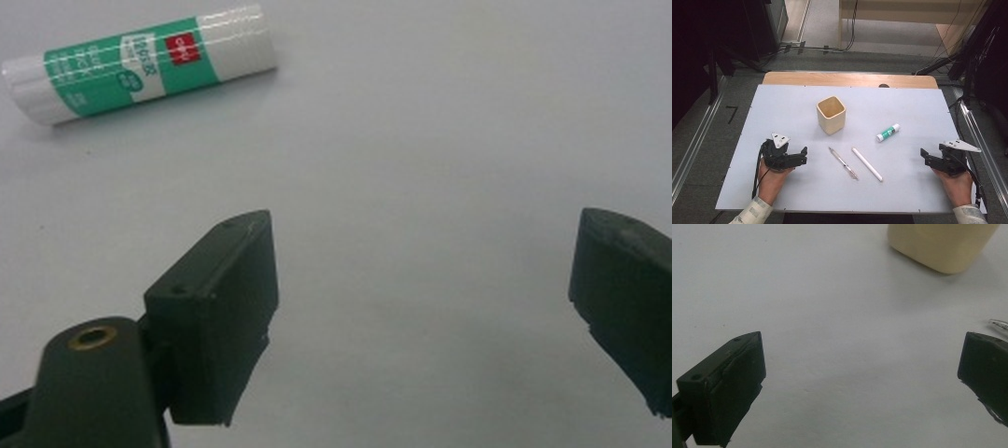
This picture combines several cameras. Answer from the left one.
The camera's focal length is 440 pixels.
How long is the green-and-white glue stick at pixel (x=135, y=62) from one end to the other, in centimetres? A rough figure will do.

10

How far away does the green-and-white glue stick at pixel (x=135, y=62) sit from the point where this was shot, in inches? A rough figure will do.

6

